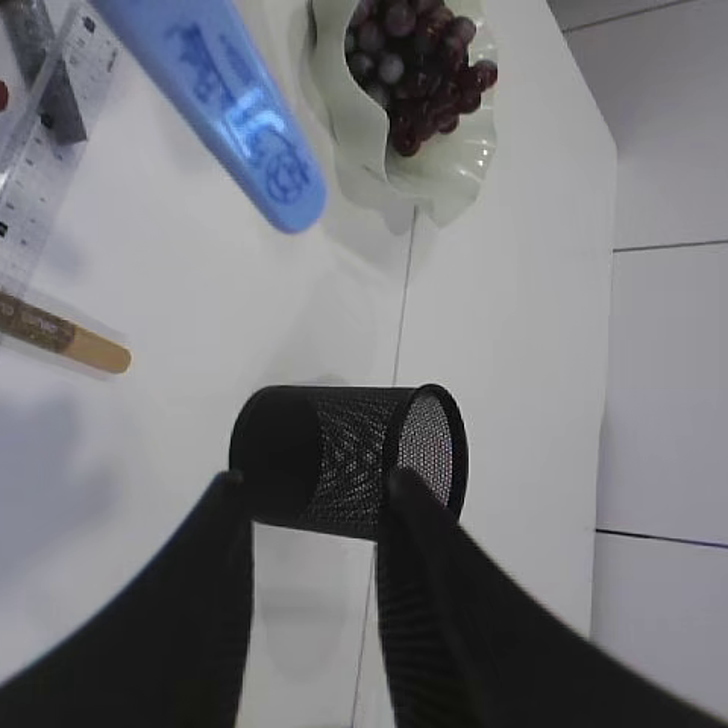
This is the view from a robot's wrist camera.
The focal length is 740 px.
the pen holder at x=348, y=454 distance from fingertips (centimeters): 24.3
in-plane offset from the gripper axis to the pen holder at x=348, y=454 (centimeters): right 2.0, down 12.9
